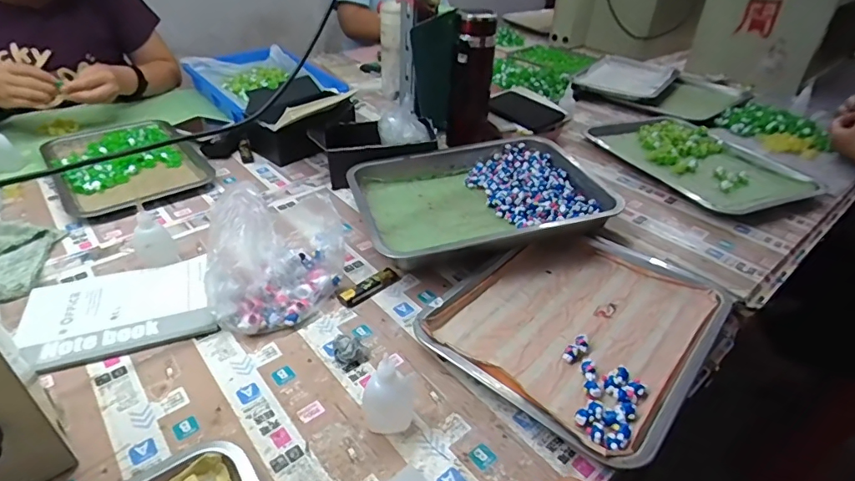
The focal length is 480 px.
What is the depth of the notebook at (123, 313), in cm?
54.8
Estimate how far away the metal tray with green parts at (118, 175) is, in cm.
82.9
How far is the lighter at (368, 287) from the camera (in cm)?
59.6
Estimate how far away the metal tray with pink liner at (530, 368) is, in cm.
54.8
